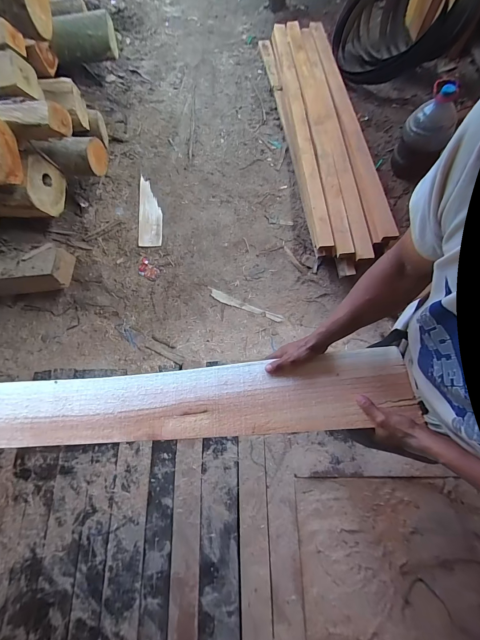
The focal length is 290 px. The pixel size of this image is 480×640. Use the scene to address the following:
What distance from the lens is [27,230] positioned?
156.5cm

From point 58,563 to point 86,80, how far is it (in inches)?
110.29

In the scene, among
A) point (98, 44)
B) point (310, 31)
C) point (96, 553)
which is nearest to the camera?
point (96, 553)

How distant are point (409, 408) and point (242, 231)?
1.355 metres

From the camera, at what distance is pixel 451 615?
3.824 feet

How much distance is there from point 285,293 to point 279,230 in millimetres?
386

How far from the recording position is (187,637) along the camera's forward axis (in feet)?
3.826

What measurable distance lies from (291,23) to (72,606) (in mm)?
3475

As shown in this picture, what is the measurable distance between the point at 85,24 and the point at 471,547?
313.7cm

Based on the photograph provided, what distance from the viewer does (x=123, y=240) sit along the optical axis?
173.3 cm

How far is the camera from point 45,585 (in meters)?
1.251

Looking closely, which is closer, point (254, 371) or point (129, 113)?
point (254, 371)

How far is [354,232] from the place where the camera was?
1.519m

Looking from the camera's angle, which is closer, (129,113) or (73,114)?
(73,114)

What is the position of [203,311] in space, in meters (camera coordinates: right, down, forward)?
(-0.208, -0.050, 1.643)

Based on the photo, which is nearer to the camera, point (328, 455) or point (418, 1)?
point (328, 455)

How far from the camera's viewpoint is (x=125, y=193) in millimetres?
1790

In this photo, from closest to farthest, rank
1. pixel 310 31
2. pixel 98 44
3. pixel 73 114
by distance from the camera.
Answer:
pixel 73 114
pixel 98 44
pixel 310 31

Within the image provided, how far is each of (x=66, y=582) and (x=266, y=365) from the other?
142.9 centimetres

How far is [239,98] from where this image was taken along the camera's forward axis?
201.0cm

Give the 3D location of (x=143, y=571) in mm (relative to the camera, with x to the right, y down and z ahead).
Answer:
(-412, 1072, 1244)

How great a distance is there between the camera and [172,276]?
1.693m

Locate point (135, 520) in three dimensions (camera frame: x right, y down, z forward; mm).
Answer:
(-468, 902, 1306)
